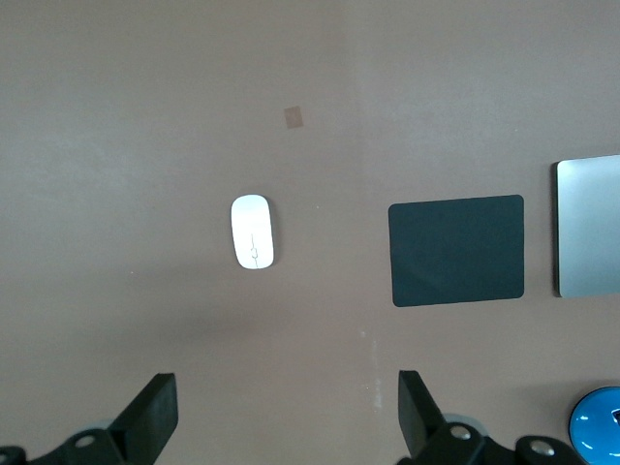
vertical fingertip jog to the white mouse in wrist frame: Up 5 centimetres.
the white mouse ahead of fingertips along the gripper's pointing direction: 41 centimetres.
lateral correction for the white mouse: Left.
